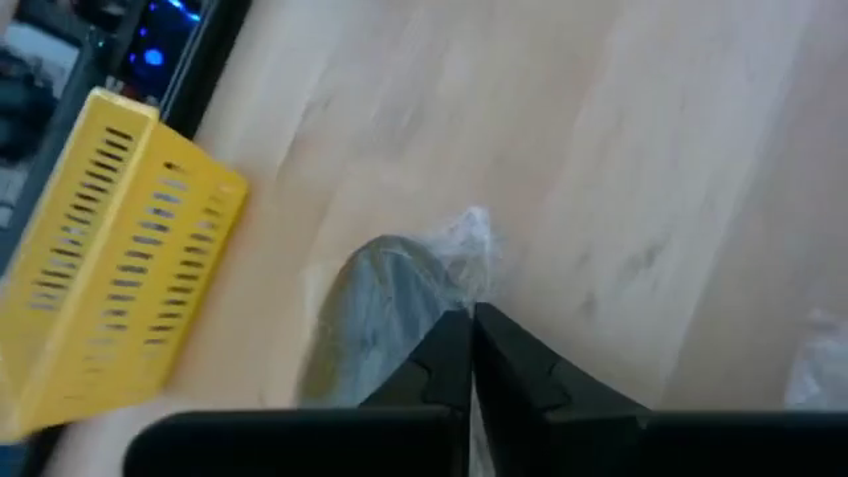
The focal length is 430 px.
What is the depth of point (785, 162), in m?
0.10
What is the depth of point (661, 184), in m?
0.12
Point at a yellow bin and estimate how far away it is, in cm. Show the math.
Location: (113, 259)
Opposite edges: (41, 426), (174, 130)
Apparent size = √((174 − 41)² + (426 − 130)²) = 325 px
Actual size ≈ 14.1 cm
Distance = focal length × actual size / apparent size = 430 × 14.1 / 325 = 18.7 cm
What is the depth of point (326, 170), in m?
0.20
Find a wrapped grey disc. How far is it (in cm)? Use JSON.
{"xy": [378, 305], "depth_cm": 14.9}
